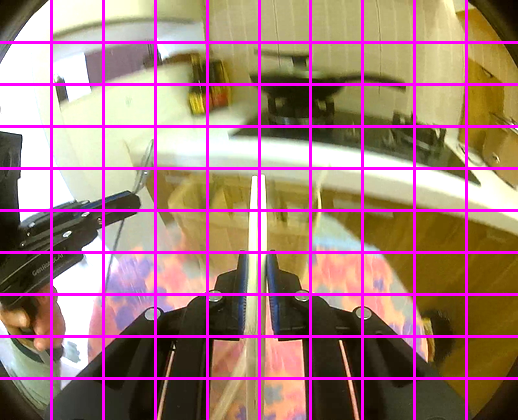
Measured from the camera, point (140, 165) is 22.6 inches away.
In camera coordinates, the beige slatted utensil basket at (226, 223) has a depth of 8.7 inches.
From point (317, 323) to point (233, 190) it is 9.4 inches.
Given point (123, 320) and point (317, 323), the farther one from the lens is point (123, 320).
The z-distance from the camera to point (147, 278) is 12.8 inches.
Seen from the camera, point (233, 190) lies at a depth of 11.2 inches.
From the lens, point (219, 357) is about 8.7 inches away.
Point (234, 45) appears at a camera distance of 27.9 inches.
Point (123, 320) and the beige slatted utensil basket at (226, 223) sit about 11.0 inches from each other.
